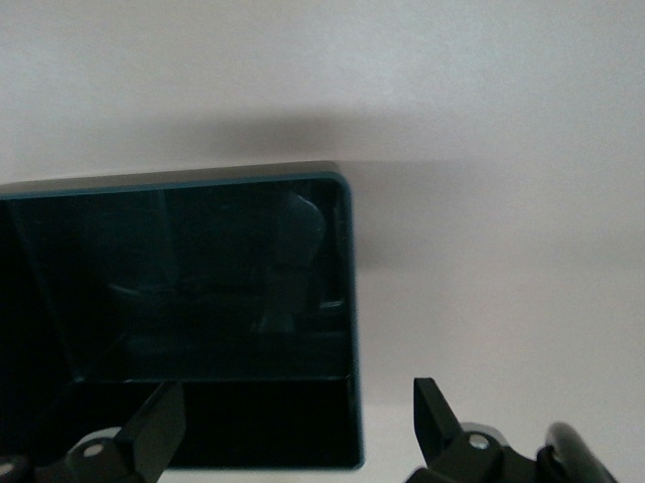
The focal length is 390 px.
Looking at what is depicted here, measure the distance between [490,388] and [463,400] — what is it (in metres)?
0.031

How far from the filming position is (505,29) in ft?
0.938

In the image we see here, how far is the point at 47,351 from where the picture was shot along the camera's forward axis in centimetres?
37.3

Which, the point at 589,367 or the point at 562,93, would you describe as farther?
the point at 589,367

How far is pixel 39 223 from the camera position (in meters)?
0.354

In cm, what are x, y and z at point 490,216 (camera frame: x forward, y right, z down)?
(33.8, 14.4, -2.3)

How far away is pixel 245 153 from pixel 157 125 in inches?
3.05

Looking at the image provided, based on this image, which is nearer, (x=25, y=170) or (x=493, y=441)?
(x=493, y=441)

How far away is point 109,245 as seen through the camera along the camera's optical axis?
36.0 centimetres

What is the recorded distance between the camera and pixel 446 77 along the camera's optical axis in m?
0.300

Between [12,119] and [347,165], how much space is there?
0.292m

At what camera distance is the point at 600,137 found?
0.308 metres

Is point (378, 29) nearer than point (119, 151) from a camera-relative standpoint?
Yes

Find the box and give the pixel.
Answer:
(201, 182)

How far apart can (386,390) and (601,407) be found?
0.223 metres

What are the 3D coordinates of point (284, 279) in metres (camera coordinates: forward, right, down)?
(0.364, -0.038, 0.034)

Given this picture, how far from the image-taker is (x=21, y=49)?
31.3 centimetres

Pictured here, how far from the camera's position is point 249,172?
0.338 metres
